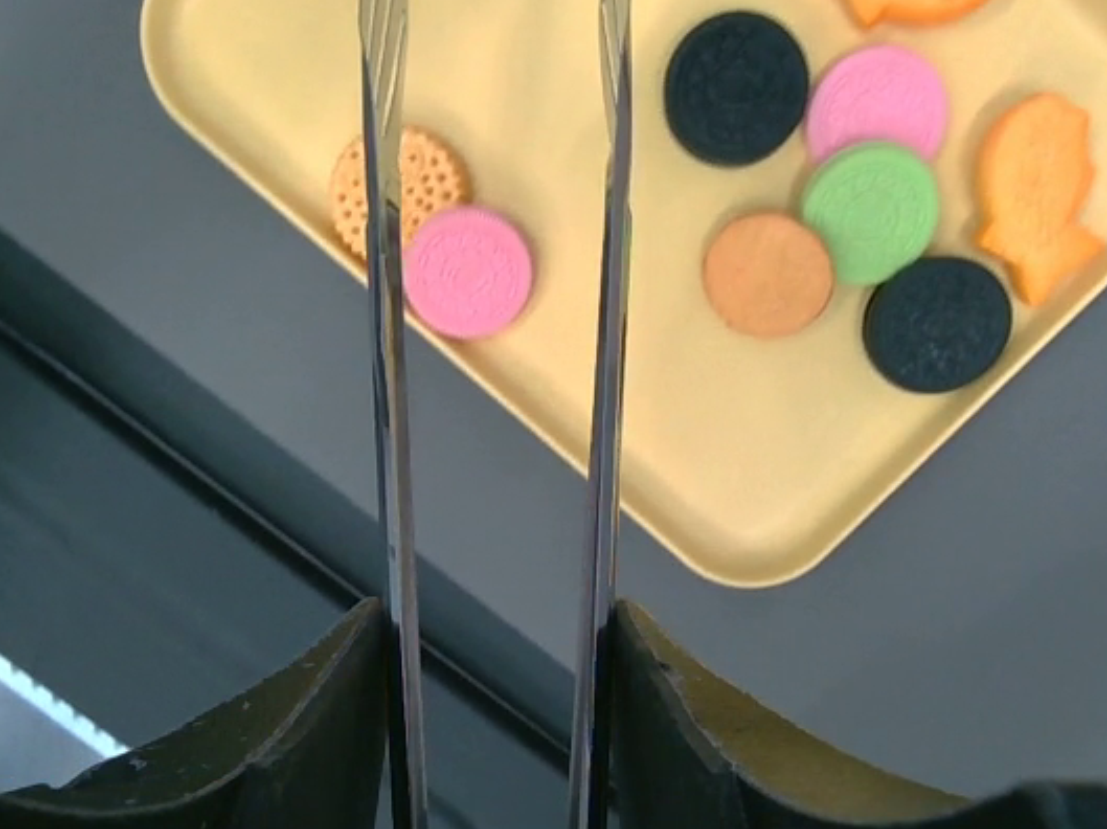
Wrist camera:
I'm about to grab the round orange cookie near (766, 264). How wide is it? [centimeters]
4.2 centimeters.

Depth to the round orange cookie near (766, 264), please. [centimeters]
27.3 centimeters.

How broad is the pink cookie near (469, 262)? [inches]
1.7 inches.

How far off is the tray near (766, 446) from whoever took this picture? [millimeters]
300 millimeters.

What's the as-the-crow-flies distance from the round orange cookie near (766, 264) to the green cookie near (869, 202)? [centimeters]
3.7 centimeters.

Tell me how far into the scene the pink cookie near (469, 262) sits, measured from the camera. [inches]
11.1 inches.

